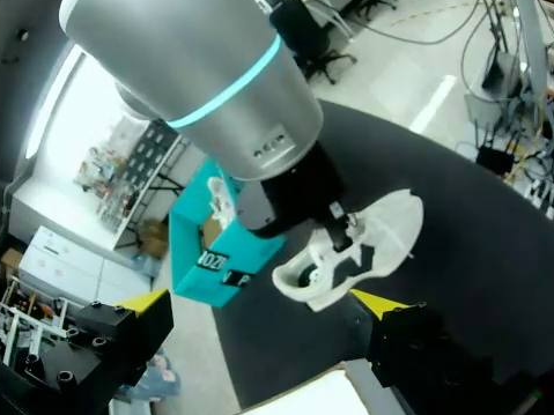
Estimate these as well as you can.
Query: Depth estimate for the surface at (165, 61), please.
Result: It's about 3.8 inches away.
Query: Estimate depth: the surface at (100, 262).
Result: Estimated at 102.2 inches.
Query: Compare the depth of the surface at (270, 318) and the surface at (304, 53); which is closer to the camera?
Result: The surface at (270, 318) is closest.
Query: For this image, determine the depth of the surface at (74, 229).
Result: The surface at (74, 229) sits about 99.4 inches away.
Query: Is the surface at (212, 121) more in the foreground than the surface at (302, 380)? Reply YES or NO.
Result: YES.
